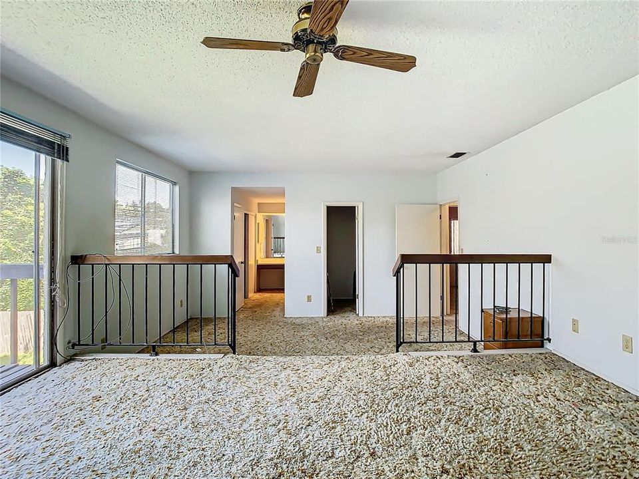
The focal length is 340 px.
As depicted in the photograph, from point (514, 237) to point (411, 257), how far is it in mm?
1431

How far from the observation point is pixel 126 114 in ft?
9.65

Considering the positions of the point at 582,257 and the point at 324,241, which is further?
the point at 324,241

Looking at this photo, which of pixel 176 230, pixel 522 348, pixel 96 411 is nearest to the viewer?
pixel 96 411

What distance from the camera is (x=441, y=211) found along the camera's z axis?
5723 millimetres

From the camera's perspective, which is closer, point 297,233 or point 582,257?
point 582,257

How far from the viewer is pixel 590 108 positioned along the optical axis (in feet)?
8.60

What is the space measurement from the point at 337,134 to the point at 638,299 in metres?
2.79

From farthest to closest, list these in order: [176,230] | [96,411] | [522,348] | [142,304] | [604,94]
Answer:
1. [176,230]
2. [142,304]
3. [522,348]
4. [604,94]
5. [96,411]

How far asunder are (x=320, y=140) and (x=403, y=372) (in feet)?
8.24

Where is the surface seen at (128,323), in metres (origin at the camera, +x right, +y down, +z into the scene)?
(-2.10, 0.92, 3.71)

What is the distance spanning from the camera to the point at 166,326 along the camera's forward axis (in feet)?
15.3

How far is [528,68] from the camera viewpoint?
213 cm

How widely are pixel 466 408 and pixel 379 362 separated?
74cm

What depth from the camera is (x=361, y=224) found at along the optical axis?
5637mm

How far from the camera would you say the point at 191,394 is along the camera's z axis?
2.24m

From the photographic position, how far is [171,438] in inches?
70.9

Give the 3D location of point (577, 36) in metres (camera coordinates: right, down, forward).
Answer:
(1.37, -1.08, 1.80)

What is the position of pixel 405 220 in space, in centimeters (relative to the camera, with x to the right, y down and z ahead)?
(140, -31, 556)

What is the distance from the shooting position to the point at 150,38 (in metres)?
1.84

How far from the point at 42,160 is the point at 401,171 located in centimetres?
450

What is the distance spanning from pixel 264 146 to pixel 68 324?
2600 mm

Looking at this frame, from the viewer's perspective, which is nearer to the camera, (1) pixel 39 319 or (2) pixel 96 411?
(2) pixel 96 411
